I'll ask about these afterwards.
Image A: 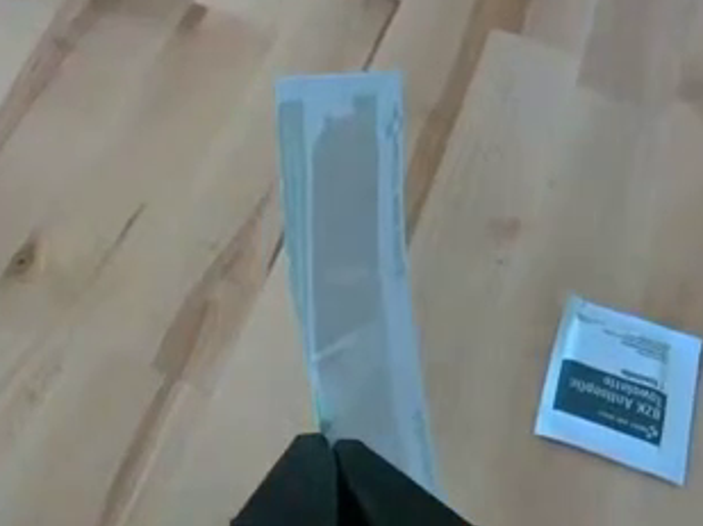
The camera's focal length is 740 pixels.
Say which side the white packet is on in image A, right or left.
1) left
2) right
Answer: 2
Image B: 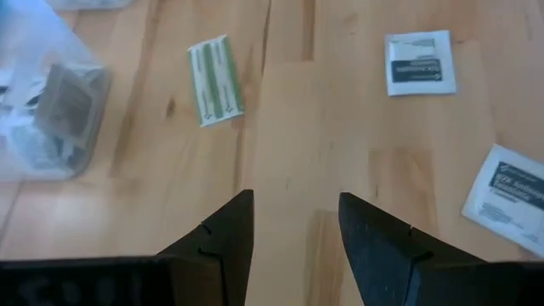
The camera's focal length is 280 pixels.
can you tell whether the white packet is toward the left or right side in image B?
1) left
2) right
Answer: 2
